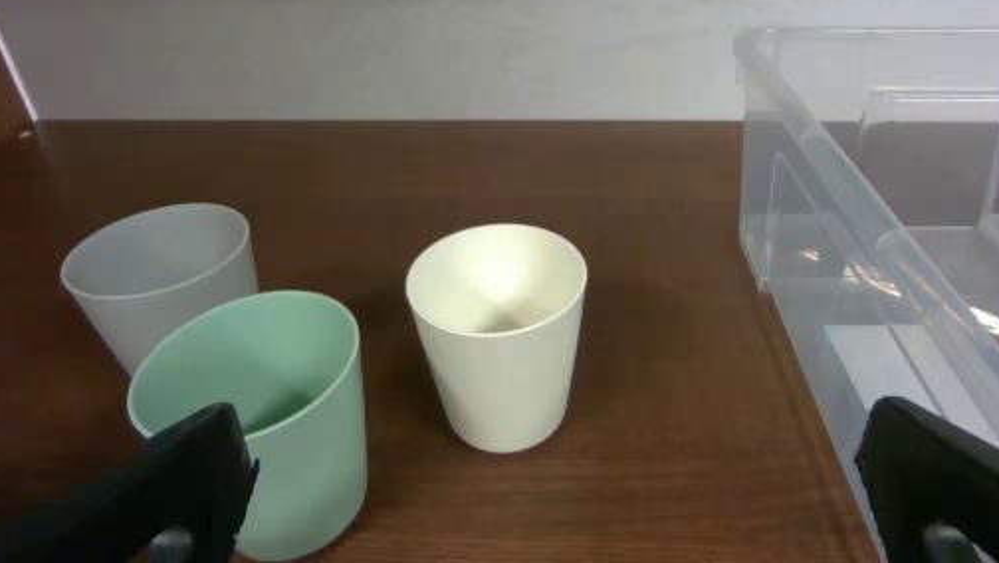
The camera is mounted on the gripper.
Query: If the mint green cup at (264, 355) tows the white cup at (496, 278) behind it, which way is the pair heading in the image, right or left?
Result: left
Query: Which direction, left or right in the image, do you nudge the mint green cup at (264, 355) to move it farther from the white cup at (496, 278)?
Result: left
